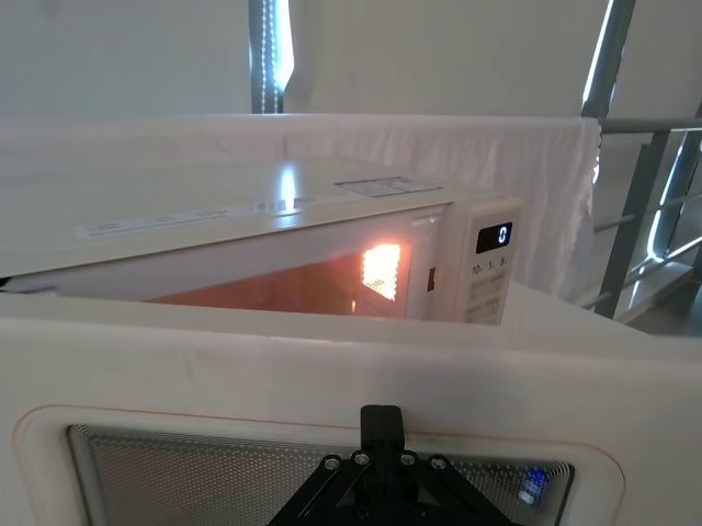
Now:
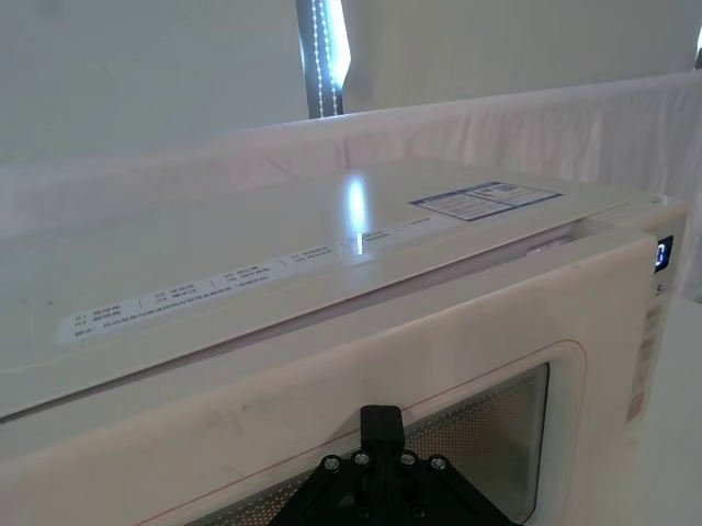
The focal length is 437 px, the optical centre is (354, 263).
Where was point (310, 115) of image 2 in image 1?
[253, 110]
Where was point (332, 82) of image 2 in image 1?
[275, 85]
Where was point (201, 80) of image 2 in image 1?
[155, 67]
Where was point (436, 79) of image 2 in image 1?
[366, 95]
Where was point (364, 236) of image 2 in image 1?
[296, 199]
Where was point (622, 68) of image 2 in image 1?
[522, 107]
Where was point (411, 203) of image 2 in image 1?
[335, 184]
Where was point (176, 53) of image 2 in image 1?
[133, 38]
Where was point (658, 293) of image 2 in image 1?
[502, 263]
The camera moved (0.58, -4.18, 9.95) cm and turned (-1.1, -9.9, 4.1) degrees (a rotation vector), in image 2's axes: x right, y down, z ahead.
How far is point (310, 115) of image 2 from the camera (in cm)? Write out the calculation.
In image 1: (253, 110)
Lens distortion: small
Without the rotation = (253, 110) rotated by (1.1, 9.9, -4.1) degrees = (319, 110)
Parallax in x = 319 − 310 = 9 px, too small to triangulate
Depth by eye ≈ 73.9 cm
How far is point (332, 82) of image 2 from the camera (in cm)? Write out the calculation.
In image 1: (275, 85)
Lens distortion: small
Without the rotation = (275, 85) rotated by (1.1, 9.9, -4.1) degrees = (338, 82)
Parallax in x = 338 − 332 = 6 px, too small to triangulate
Depth by eye ≈ 74.1 cm
